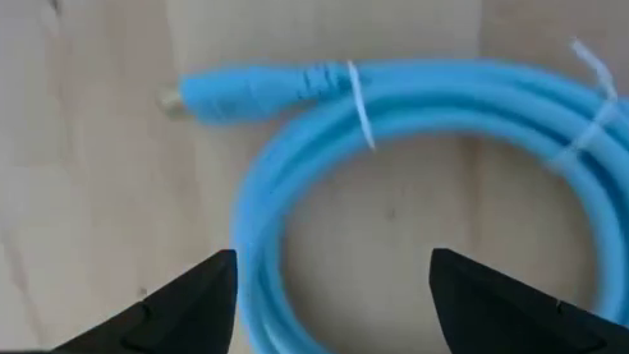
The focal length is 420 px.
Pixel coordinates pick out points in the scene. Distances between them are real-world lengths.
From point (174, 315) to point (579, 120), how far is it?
11.0 centimetres

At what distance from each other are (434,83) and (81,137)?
12.5cm

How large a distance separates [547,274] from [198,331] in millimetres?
120

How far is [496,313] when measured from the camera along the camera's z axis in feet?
0.26

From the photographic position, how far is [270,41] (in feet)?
0.43

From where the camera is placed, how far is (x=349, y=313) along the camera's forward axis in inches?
6.15

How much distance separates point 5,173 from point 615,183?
21.2 centimetres

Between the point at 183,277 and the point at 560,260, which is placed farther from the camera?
the point at 560,260

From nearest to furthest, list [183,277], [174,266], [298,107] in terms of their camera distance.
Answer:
[183,277] → [298,107] → [174,266]

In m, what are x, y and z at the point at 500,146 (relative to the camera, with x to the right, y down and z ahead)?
(0.058, -0.009, 0.132)

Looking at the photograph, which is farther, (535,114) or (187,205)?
(187,205)

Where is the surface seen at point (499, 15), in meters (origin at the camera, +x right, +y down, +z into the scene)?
(0.053, -0.046, 0.122)

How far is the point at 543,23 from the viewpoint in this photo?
0.397 ft

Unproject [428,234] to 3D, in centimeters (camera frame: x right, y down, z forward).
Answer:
(3.9, 2.0, 14.3)

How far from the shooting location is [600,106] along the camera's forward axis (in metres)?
0.11

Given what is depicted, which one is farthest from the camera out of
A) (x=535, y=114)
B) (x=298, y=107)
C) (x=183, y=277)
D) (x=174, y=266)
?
(x=174, y=266)

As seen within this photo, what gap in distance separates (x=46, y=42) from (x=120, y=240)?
7.8 cm

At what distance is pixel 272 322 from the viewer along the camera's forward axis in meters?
0.14

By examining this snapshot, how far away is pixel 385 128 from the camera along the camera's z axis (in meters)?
0.12

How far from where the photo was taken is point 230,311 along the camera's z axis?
0.10 meters

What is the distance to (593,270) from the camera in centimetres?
13.9

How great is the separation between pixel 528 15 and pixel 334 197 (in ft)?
0.26

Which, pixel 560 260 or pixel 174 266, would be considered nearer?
pixel 560 260
